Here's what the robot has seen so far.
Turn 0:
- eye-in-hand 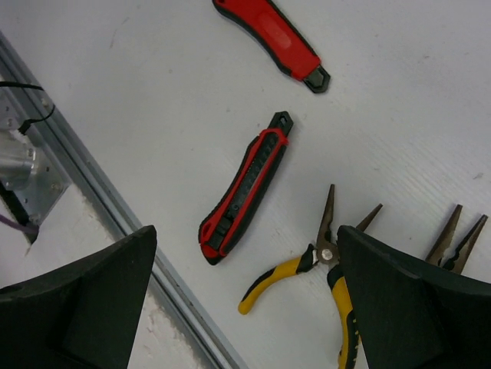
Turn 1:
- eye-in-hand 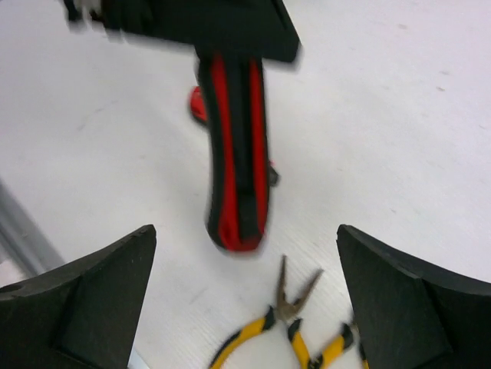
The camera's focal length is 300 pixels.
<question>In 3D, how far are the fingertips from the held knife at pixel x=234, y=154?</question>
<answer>0.044 m.</answer>
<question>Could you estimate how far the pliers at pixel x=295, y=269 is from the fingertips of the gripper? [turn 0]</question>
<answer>0.132 m.</answer>
